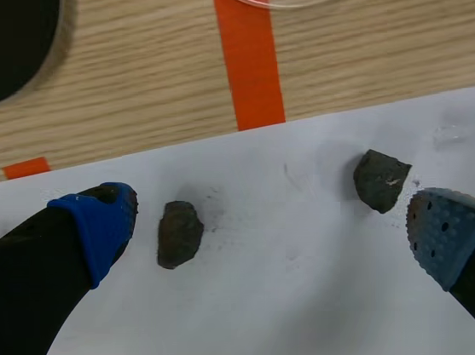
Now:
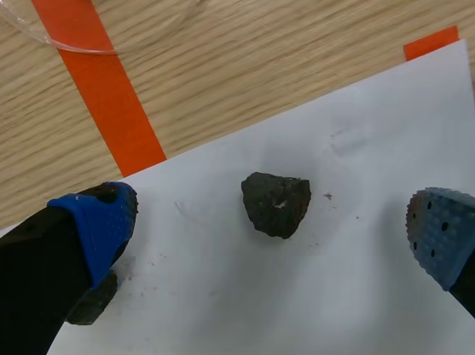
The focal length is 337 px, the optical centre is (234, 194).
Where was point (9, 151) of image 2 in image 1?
[129, 82]
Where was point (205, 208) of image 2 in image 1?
[307, 176]
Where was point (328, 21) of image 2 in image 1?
[465, 25]
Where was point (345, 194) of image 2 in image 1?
[431, 185]
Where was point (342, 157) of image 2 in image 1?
[439, 151]
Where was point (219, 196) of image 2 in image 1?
[323, 166]
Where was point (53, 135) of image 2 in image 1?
[180, 75]
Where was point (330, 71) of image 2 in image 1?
[452, 72]
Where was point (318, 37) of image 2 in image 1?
[452, 37]
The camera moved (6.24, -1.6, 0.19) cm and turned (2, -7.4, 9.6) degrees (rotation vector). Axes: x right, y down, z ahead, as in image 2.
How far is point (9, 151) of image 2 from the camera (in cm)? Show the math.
Same point in image 1: (129, 82)
Lens distortion: small
Without the rotation = (129, 82) rotated by (-2, 7.4, -9.6) degrees = (160, 113)
Disparity in x = 160 - 9 = 151 px
Pixels from centre = 160 - 234 = -74 px
Depth = (focal length × move right - pixels from centre × move ahead) / disparity = (337 × 6.24 - (-74) × 0.19) / 151 = (2102.88 - (-14.06)) / 151 = 2116.94 / 151 = 14.0 cm
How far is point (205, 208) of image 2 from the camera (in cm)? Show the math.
Same point in image 1: (307, 176)
Lens distortion: small
Without the rotation = (307, 176) rotated by (-2, 7.4, -9.6) degrees = (351, 171)
Disparity in x = 351 - 205 = 146 px
Pixels from centre = 351 - 234 = 117 px
Depth = (focal length × move right - pixels from centre × move ahead) / disparity = (337 × 6.24 - 117 × 0.19) / 146 = (2102.88 - 22.23) / 146 = 2080.65 / 146 = 14.3 cm
